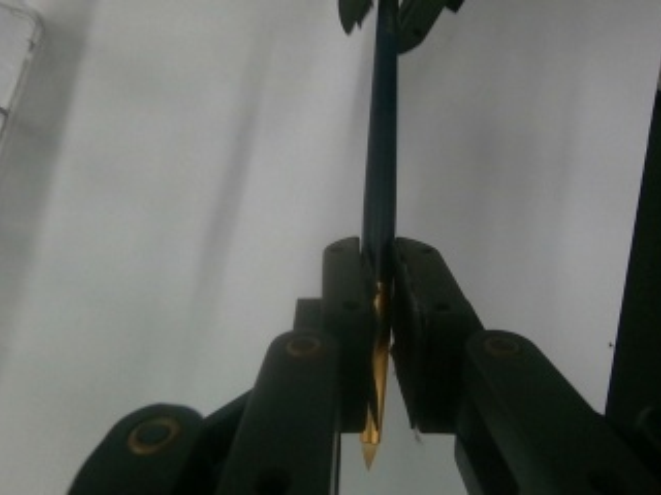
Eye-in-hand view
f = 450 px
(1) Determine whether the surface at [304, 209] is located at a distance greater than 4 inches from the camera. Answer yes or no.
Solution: Yes.
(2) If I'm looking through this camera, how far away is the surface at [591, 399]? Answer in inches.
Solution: 7.8 inches.
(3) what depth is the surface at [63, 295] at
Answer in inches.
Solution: 6.7 inches.
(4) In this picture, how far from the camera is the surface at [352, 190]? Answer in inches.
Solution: 7.4 inches.
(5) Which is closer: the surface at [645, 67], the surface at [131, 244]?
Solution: The surface at [131, 244].
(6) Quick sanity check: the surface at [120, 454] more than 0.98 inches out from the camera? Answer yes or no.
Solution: Yes.
